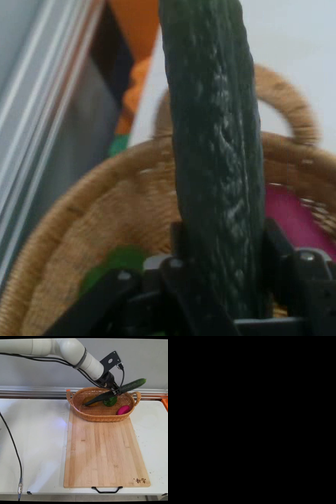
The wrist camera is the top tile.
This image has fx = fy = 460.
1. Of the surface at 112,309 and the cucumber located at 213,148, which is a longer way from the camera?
It would be the cucumber located at 213,148.
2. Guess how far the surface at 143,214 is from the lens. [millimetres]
About 350 mm from the camera.
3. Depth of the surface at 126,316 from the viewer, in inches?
The camera is 5 in from the surface at 126,316.
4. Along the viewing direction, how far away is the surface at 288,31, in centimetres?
Around 44 cm.
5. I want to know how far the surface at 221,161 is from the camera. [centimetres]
The surface at 221,161 sits about 15 cm away.
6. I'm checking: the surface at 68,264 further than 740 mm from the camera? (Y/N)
N
